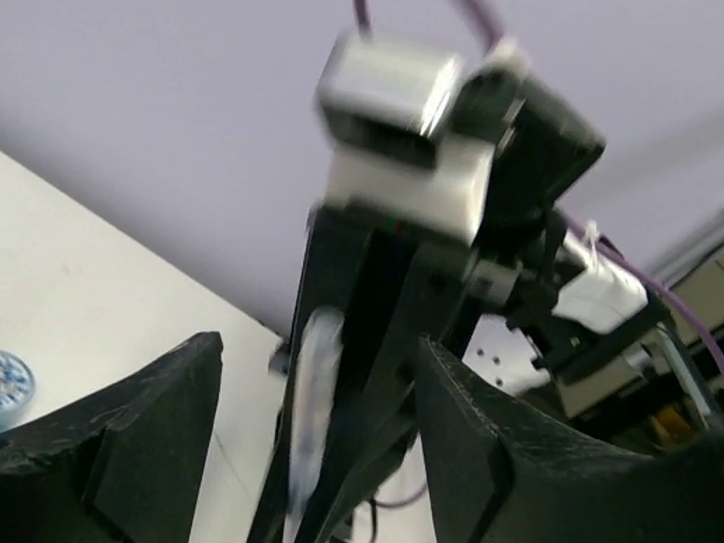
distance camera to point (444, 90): 16.3 cm
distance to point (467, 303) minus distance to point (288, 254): -60.8 cm
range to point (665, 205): 71.6 cm
